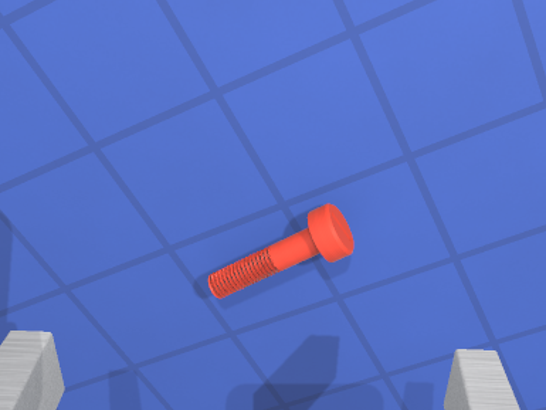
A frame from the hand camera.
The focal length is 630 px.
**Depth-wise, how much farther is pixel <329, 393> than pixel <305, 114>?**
0.058 m

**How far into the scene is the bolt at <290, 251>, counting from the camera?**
0.173 m

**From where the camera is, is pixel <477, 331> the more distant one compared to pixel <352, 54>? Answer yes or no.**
yes

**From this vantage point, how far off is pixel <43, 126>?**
0.170 m

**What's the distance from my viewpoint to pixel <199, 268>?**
0.194 m

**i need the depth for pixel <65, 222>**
0.187 m

